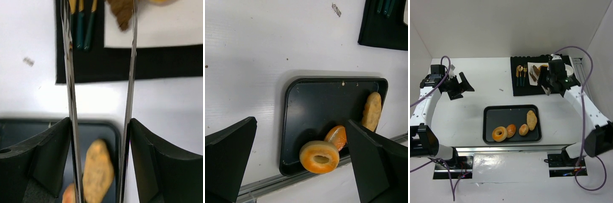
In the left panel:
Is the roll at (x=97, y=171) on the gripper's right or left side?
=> That's left.
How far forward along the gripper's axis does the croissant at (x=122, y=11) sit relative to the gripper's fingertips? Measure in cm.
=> Looks like 23.8 cm.
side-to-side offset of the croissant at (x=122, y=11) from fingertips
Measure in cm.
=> 3.3 cm to the right, approximately.
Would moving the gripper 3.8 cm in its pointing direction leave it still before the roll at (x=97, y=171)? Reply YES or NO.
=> NO
